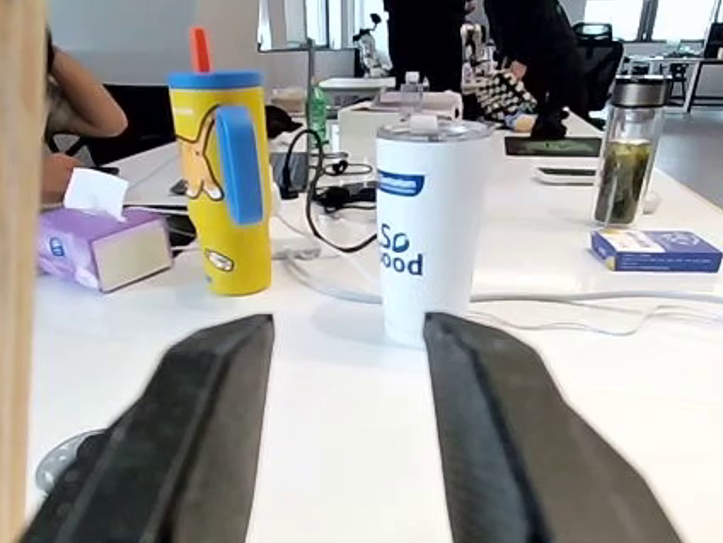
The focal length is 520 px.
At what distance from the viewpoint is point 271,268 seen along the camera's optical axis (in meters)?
0.53

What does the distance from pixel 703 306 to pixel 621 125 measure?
0.23 meters

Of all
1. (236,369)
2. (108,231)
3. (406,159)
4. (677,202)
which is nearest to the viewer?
(236,369)

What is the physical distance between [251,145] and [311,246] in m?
0.16

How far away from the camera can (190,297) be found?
1.522 ft

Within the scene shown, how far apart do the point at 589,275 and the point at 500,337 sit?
0.46m

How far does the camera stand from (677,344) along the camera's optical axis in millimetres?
391

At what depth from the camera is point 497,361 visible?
0.07m

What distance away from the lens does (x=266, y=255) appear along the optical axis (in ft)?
1.56

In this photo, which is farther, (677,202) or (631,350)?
(677,202)

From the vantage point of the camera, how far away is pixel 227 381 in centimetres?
6.7

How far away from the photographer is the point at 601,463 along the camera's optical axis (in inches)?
2.43

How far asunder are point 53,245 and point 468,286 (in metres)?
0.39

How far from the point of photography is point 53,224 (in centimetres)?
48.8

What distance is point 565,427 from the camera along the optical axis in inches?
2.49

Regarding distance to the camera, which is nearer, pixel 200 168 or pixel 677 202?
pixel 200 168

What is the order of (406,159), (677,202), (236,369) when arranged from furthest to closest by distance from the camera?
(677,202) → (406,159) → (236,369)

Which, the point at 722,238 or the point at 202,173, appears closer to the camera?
the point at 202,173

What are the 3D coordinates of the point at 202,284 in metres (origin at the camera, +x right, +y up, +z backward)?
(-0.154, -0.012, -0.491)

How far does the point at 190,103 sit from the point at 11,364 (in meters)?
0.38

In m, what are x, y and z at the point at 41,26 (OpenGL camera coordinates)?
(-0.055, 0.042, -0.089)

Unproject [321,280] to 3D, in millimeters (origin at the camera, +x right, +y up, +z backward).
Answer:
(-39, -9, -497)

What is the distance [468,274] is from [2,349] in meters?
0.34
